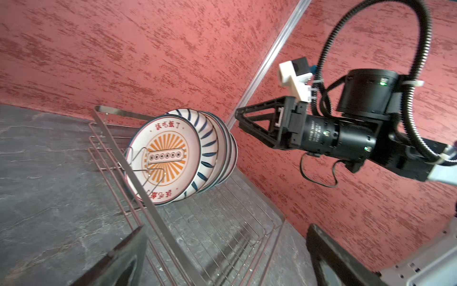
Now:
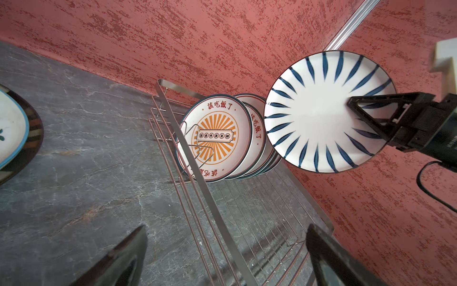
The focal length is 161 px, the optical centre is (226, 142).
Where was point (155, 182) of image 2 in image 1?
[102, 217]
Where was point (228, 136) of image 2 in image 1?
[179, 154]
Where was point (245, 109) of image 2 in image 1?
[193, 127]
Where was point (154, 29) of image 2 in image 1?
[86, 52]
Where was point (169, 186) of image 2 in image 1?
[119, 218]
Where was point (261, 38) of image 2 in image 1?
[204, 57]
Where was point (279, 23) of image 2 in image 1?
[218, 44]
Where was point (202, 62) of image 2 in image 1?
[147, 82]
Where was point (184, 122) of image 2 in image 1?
[130, 147]
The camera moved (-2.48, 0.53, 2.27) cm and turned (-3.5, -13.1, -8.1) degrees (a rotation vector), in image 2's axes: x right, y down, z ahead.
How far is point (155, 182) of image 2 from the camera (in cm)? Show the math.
Match in image 1: (102, 217)
Lens distortion: small
Without the rotation = (102, 217) rotated by (3.5, 13.1, 8.1) degrees = (148, 183)
Parallax in x = 148 - 155 = -7 px, too small to triangulate
Estimated depth ≈ 29.7 cm
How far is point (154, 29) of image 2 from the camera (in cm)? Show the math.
Match in image 1: (86, 52)
Lens distortion: small, but non-square pixels can throw off triangulation
Estimated depth ≈ 41.5 cm
